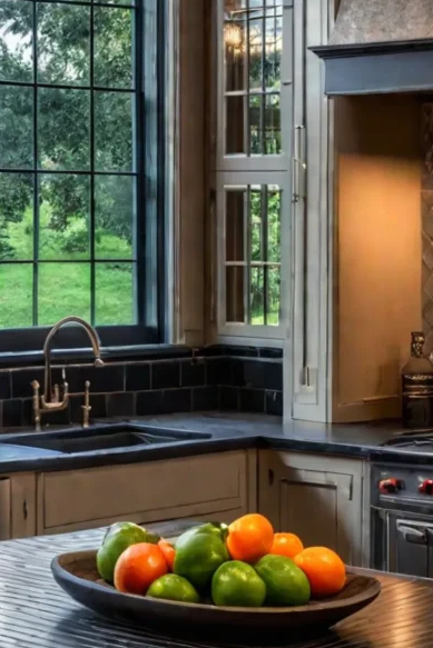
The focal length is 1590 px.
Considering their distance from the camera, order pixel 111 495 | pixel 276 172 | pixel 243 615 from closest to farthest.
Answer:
pixel 243 615, pixel 111 495, pixel 276 172

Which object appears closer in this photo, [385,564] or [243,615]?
[243,615]

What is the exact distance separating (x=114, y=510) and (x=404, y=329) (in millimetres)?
1447

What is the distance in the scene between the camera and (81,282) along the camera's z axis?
18.9 ft

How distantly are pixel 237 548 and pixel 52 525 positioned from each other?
2042 mm

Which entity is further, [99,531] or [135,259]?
[135,259]

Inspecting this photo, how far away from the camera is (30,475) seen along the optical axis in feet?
15.0

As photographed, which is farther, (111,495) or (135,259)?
(135,259)

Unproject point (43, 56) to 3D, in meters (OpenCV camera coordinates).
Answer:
(-0.61, -0.95, 5.58)

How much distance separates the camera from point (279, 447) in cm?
520

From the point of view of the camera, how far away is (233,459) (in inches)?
204

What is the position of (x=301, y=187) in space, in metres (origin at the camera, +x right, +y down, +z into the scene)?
(0.29, -0.48, 5.51)

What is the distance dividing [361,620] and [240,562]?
0.89ft

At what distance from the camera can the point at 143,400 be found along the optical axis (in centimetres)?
578

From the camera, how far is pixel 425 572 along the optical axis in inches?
191

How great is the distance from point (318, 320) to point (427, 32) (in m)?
1.11

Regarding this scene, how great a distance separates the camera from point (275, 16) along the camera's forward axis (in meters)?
5.69

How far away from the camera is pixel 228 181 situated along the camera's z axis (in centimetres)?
589

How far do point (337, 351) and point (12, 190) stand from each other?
126 cm

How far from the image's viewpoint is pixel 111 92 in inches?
229

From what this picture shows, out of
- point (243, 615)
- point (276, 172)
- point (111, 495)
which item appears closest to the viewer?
point (243, 615)

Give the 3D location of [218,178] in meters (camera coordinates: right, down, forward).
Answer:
(0.01, -0.55, 5.92)

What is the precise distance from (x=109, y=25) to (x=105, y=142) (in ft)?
1.43
